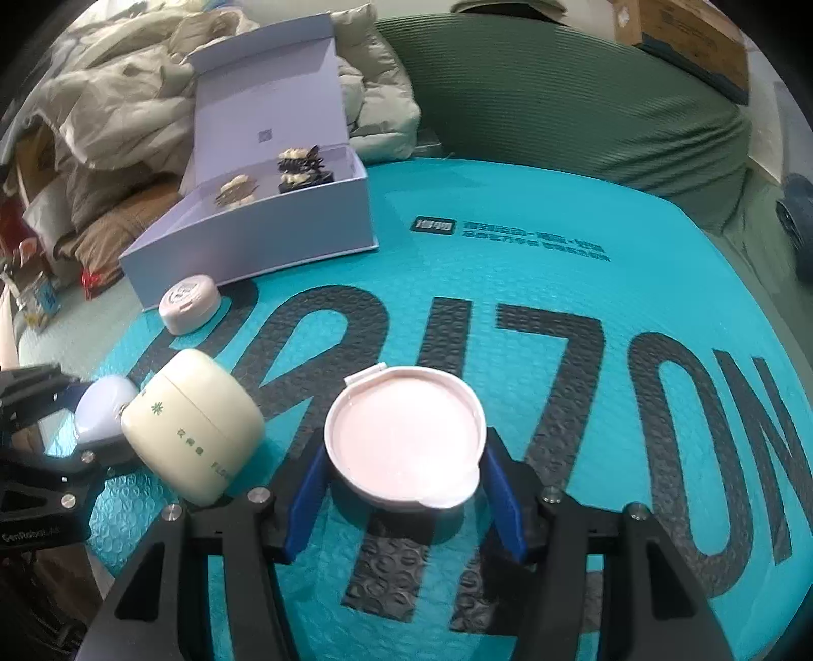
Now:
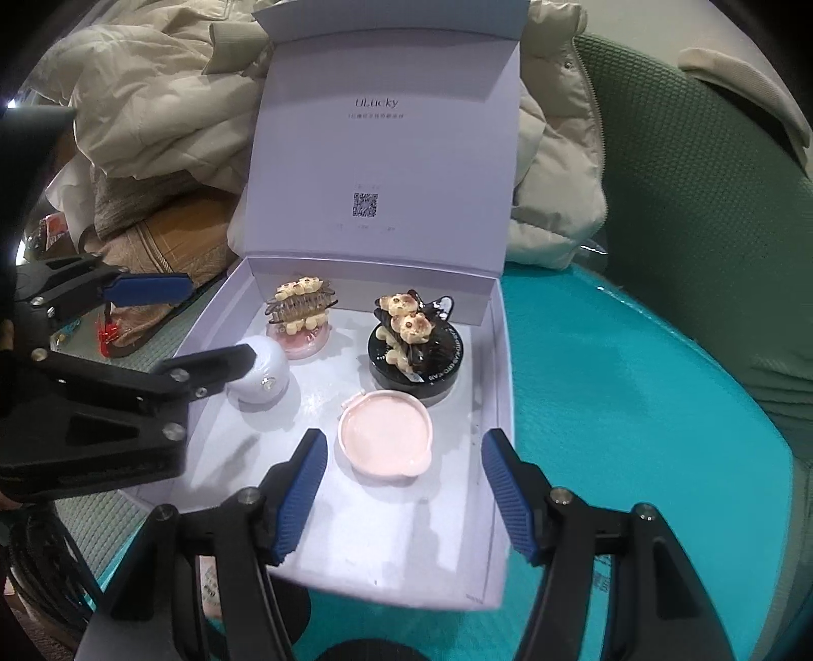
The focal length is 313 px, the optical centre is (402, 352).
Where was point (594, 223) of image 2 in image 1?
[413, 120]
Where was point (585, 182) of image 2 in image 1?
[399, 100]
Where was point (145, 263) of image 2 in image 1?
[122, 221]
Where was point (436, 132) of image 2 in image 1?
[295, 92]
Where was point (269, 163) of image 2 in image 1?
[206, 134]
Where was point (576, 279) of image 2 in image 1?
[418, 160]
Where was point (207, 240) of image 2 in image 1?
[164, 202]
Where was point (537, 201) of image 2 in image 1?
[370, 120]
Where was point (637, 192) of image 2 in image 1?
[441, 96]
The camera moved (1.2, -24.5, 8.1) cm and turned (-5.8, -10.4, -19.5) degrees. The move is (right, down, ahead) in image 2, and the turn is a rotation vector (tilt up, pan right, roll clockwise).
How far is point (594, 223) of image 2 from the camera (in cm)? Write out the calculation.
Same point in image 1: (413, 120)
Lens distortion: too large to triangulate
Depth ≈ 27.2 cm
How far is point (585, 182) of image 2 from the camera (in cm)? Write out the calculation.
Same point in image 1: (399, 100)
Lens distortion: too large to triangulate
Depth ≈ 26.2 cm
